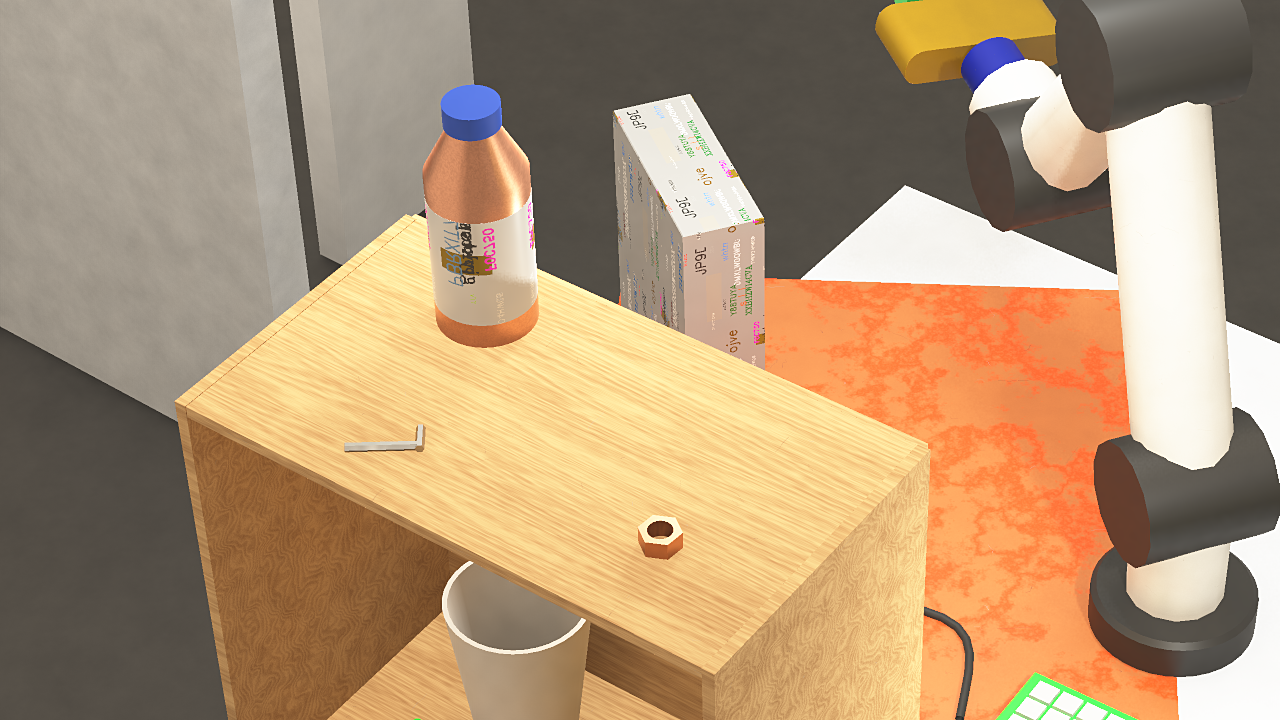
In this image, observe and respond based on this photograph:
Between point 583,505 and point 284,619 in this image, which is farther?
point 284,619

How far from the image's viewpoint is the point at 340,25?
147.21 inches

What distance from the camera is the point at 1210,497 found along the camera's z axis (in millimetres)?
2168

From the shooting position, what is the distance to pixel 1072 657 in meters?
2.274

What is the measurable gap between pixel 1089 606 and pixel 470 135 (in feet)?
2.913

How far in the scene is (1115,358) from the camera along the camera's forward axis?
99.30 inches

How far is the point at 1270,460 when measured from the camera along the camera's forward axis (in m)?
2.178

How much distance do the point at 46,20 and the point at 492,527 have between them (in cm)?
204.4

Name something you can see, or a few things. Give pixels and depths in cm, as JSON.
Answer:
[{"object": "cup", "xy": [514, 625], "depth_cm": 182.3}, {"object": "box", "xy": [688, 230], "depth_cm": 232.6}]

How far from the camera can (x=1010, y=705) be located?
222.2cm

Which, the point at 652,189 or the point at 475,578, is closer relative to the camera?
the point at 475,578

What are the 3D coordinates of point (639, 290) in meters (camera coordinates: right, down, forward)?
(0.000, -0.055, 2.495)

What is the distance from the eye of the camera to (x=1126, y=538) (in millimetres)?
2207

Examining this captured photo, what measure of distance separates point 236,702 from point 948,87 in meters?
2.600

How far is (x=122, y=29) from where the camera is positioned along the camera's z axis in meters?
3.356

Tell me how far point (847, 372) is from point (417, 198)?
62.02 inches

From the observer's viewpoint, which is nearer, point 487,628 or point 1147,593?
point 487,628

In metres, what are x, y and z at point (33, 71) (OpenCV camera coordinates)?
(-0.678, -0.323, 3.513)
